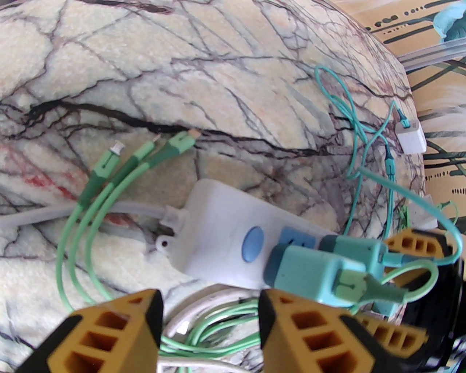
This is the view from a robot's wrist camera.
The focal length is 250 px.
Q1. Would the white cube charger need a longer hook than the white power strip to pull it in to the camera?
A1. yes

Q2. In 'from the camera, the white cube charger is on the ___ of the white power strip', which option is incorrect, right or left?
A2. left

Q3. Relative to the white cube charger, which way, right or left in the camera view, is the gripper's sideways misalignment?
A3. left

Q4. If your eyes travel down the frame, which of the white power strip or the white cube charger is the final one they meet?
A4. the white power strip

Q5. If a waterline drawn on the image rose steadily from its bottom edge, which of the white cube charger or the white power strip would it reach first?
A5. the white power strip

